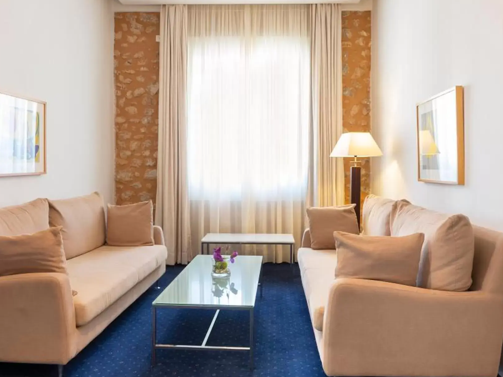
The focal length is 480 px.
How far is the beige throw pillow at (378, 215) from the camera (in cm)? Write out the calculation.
Endpoints: (378, 196), (378, 236)
True size ≈ 31.5 cm
Apparent size = 236 - 196 = 40 px
Depth = focal length · true size / apparent size = 480 · 31.5 / 40 = 378.0 cm
